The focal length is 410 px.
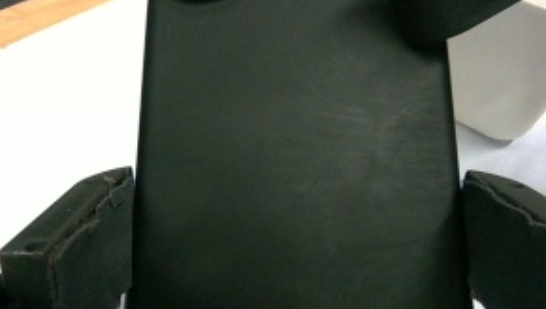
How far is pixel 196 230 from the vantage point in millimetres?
92

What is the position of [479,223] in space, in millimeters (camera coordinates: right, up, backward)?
(44, -15, -88)

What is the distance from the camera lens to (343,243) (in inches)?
3.56

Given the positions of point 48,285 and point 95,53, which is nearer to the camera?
point 48,285

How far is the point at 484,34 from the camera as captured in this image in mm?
240

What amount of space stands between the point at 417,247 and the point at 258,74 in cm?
5.5

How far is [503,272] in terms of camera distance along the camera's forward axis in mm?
81

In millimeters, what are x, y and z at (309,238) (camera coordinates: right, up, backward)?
(8, -19, -91)

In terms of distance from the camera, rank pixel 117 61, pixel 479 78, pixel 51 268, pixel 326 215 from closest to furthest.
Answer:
pixel 51 268, pixel 326 215, pixel 479 78, pixel 117 61

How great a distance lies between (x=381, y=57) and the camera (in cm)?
10.1

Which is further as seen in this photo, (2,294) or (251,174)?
(251,174)

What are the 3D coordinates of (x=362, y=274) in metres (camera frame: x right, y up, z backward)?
(0.019, -0.026, -0.089)

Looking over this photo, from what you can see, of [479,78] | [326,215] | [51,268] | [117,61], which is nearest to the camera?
[51,268]

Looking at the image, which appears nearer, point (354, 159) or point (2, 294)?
point (2, 294)

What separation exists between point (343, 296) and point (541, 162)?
0.247 m

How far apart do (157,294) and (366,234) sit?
49 mm

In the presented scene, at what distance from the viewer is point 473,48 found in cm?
24.9

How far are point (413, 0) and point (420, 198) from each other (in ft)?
0.137

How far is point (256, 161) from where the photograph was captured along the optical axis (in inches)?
3.77

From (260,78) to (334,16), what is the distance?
0.024m

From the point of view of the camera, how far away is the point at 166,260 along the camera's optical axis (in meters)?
0.091

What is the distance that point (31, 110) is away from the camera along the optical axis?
284 millimetres

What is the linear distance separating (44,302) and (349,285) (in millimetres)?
59
